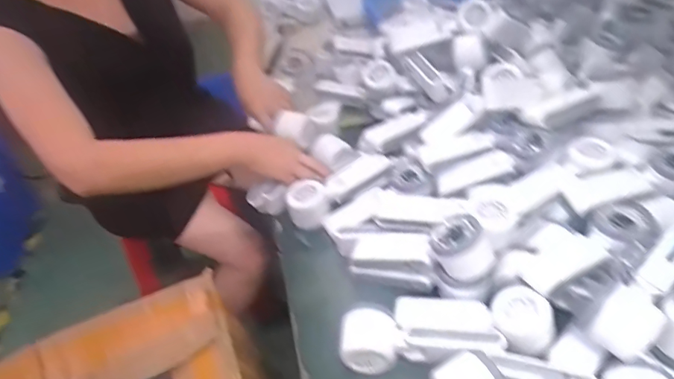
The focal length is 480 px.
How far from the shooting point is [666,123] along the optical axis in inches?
24.68

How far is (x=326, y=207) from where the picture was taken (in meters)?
0.667

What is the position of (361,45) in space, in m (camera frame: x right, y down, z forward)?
(0.046, -0.275, 0.909)

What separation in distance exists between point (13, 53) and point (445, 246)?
1.978 ft

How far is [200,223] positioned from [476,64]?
585mm

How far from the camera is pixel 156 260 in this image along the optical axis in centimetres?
157.6

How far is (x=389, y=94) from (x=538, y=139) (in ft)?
0.850

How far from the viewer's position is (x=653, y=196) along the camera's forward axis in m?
0.559

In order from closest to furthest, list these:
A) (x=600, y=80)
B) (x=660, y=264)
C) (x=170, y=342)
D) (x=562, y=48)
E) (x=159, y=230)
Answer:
1. (x=660, y=264)
2. (x=600, y=80)
3. (x=562, y=48)
4. (x=170, y=342)
5. (x=159, y=230)

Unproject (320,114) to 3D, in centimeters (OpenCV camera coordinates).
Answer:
(-3.0, -13.4, 84.6)

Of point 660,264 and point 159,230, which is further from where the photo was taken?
point 159,230

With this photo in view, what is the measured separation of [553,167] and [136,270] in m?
1.419

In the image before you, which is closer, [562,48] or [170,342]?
[562,48]

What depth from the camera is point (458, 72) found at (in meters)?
0.745

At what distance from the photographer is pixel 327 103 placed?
844 millimetres

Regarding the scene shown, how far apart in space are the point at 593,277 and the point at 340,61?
1.825 ft

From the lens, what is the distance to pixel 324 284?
62.1 centimetres

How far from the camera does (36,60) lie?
635 mm

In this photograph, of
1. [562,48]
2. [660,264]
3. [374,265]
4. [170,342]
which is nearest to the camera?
[660,264]

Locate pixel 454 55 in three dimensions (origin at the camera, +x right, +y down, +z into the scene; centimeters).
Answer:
(18.2, -20.8, 73.9)

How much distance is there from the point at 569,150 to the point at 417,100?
0.762 ft

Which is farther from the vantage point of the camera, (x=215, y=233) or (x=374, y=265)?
(x=215, y=233)

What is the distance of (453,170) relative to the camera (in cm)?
66.5
